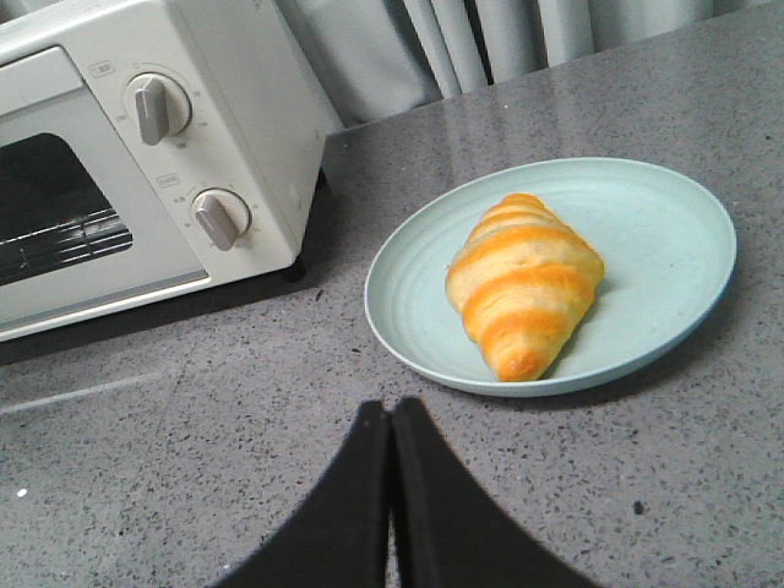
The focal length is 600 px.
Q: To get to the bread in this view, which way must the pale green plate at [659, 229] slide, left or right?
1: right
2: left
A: 2
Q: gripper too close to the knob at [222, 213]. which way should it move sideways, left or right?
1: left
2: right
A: 2
